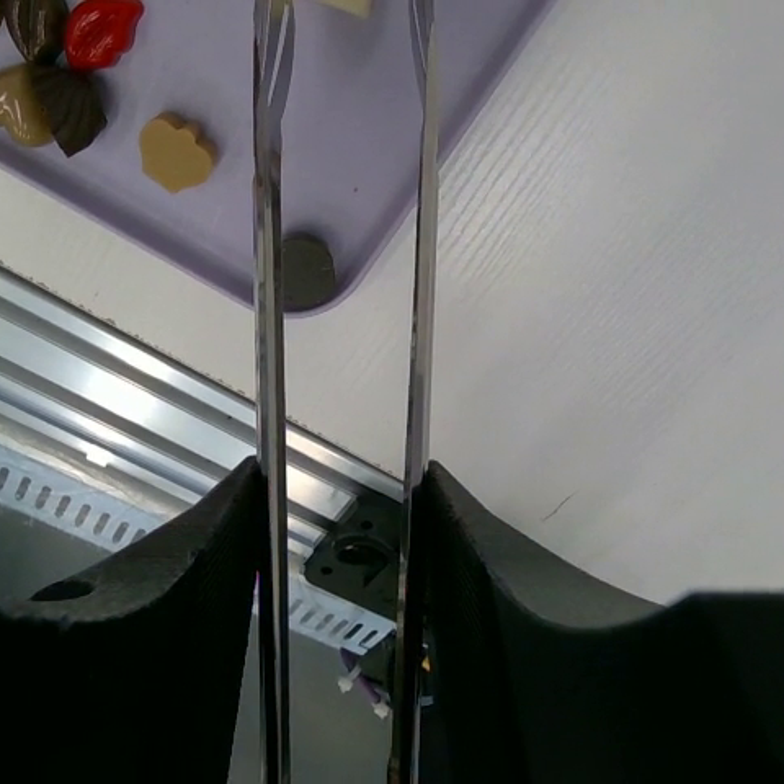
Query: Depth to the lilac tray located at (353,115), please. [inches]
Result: 9.3 inches
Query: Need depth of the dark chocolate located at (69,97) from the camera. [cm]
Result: 21.6 centimeters
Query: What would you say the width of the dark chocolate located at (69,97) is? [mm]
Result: 18 millimeters
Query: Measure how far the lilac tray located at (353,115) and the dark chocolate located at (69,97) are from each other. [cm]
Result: 9.9 centimeters
